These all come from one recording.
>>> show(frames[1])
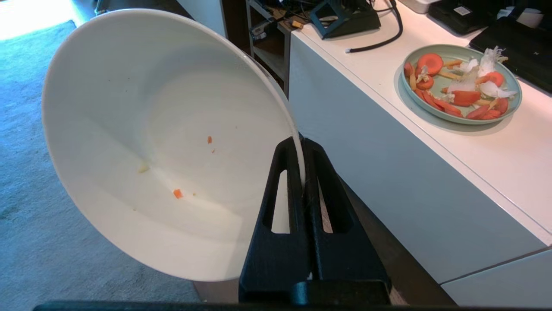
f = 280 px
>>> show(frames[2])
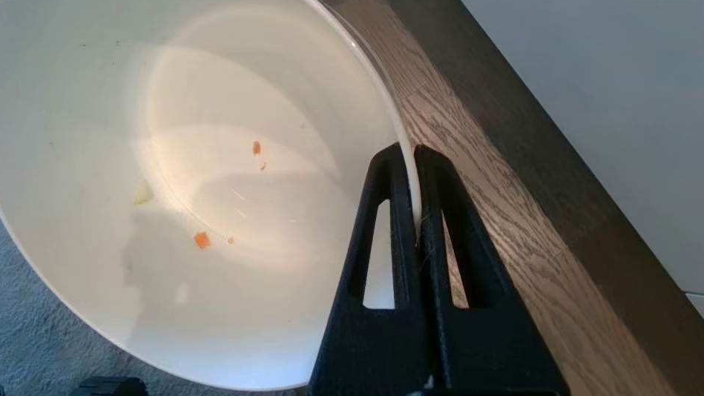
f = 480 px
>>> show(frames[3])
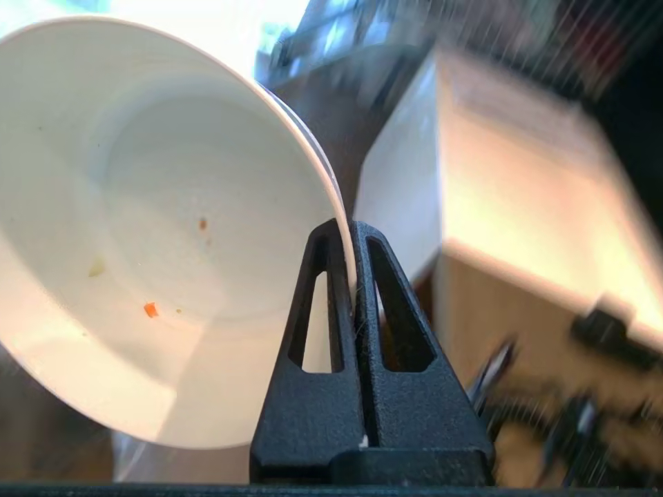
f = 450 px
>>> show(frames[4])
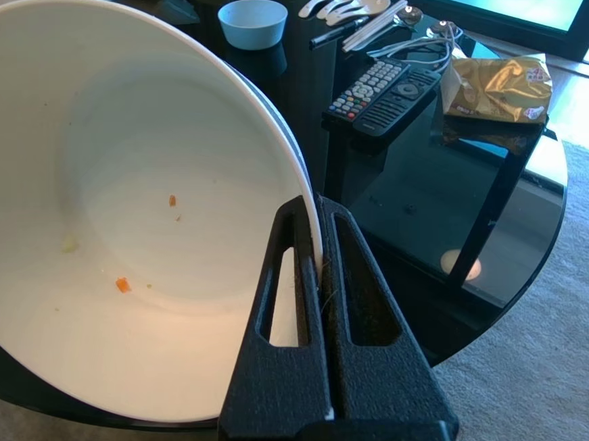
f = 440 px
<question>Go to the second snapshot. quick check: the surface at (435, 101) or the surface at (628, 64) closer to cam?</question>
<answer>The surface at (628, 64), by the look of it.</answer>
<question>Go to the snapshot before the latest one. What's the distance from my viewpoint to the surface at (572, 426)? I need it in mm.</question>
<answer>Roughly 411 millimeters.</answer>
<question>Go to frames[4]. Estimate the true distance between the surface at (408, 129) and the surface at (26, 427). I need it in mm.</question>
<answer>803 millimeters</answer>
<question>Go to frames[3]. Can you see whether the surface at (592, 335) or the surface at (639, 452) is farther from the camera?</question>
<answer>The farther one is the surface at (592, 335).</answer>
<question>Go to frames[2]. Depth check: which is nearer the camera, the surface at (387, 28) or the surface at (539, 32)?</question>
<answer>I'd say the surface at (539, 32).</answer>
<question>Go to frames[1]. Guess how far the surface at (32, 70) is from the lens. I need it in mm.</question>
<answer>Around 1193 millimeters.</answer>
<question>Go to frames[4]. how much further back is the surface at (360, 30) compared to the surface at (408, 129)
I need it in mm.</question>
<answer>About 190 millimeters.</answer>
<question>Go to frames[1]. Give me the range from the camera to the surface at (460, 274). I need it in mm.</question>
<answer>About 526 millimeters.</answer>
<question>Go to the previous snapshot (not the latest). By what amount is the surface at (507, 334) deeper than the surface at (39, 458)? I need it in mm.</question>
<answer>Roughly 110 millimeters.</answer>
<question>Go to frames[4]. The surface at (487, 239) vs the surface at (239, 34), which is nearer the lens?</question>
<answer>Going with the surface at (487, 239).</answer>
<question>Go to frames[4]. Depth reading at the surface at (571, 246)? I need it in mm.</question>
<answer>Around 1071 millimeters.</answer>
